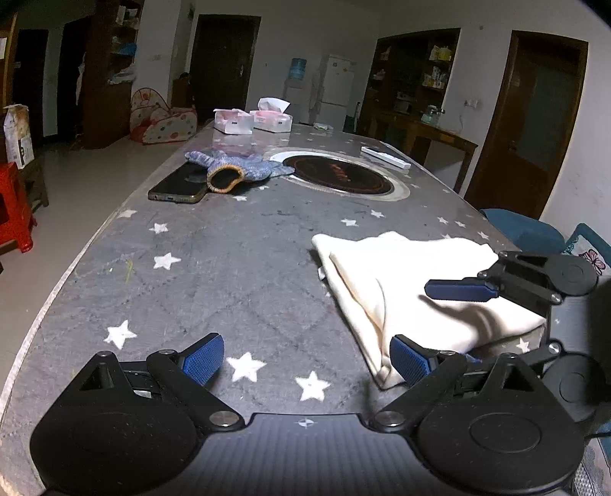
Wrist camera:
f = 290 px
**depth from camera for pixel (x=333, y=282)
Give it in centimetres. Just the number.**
24.8

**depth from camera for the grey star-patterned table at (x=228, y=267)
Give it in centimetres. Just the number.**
25.3

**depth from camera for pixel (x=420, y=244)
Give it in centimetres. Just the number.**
31.5

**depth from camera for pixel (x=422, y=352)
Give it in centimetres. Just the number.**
11.1

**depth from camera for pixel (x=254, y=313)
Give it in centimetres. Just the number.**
21.5

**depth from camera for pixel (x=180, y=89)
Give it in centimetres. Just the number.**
333.9

